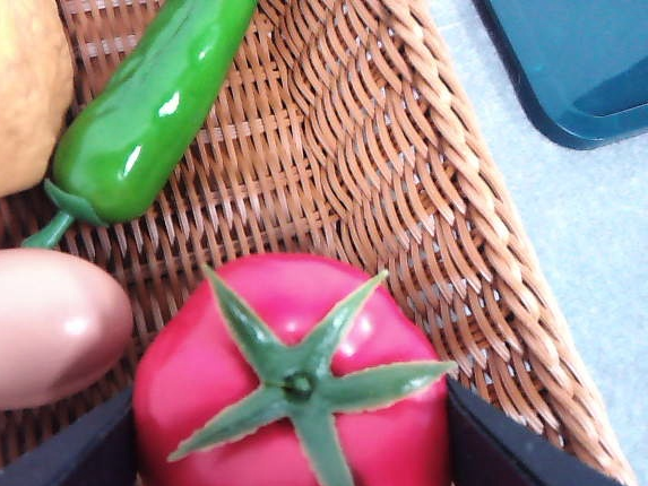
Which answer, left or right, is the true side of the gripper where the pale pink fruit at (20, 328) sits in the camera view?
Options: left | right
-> left
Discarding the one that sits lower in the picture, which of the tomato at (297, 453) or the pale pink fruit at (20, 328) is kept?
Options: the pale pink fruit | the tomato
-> the pale pink fruit
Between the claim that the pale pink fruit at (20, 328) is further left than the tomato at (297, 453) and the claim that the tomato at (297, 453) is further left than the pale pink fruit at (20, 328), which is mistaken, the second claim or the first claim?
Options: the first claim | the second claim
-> the second claim
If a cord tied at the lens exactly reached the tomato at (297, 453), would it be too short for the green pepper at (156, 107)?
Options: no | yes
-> yes
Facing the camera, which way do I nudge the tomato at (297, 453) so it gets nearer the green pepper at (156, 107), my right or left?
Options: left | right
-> right
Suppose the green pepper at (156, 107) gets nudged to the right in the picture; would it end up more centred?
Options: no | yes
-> yes
